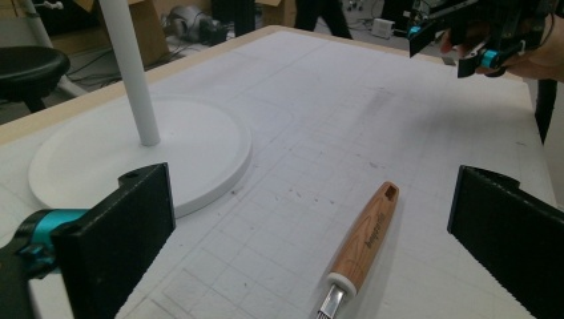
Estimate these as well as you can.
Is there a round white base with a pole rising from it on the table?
Yes, a round white base with a pole stands on the table.
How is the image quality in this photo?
Somewhat dim and slightly grainy
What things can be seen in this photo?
A wooden-handled tool, a white round base with a pole, black gripper jaws, a white-topped table, a dark stool seat, cardboard boxes and part of a person's hand near another black device are in view.
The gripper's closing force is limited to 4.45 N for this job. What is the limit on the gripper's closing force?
The gripper's closing force is limited to 4.45 N.
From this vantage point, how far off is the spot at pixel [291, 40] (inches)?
The estimated depth of the spot at pixel [291, 40] from the camera is 25.6 in.
